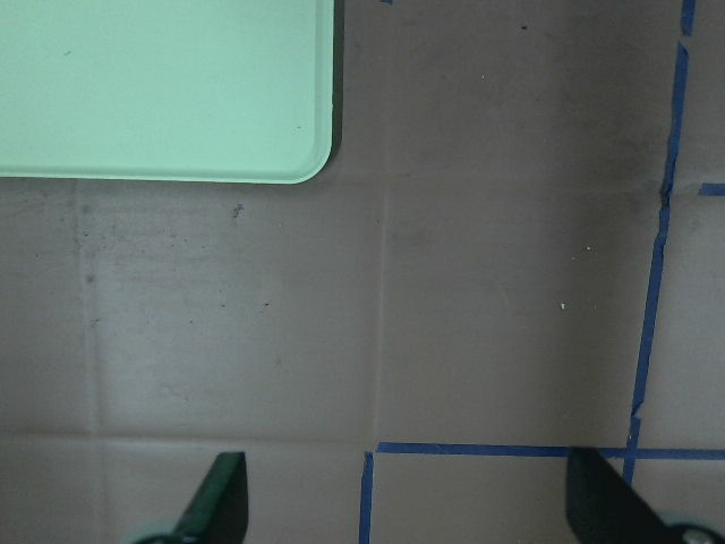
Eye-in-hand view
<question>Work out how much the end effector should move sideways and vertically to point at the mint-green tray located at (160, 91). Measure in inches.</question>
<answer>Left 6.9 in, up 6.8 in</answer>
<question>Robot self-check: advance 7.1 in in gripper direction; still short of the mint-green tray located at (160, 91)? Return a boolean.</question>
<answer>True</answer>
